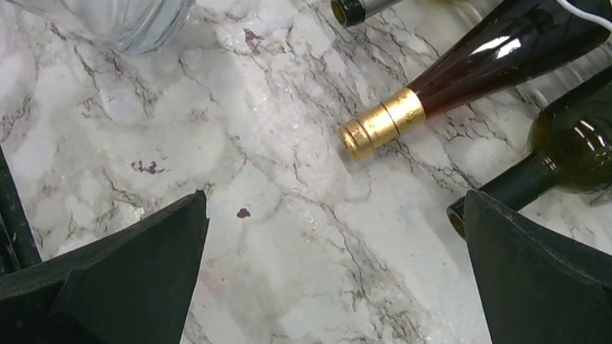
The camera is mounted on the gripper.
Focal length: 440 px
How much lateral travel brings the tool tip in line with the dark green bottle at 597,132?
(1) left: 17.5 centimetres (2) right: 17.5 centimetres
2
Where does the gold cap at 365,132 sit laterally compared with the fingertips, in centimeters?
right: 1.7 centimetres
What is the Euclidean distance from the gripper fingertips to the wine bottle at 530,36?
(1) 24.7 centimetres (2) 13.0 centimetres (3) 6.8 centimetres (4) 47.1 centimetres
1
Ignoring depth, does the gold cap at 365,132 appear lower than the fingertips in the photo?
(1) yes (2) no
2
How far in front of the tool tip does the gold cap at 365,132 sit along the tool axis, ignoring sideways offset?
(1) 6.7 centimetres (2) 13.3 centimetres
2
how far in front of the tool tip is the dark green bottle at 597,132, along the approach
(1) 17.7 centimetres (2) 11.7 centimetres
2
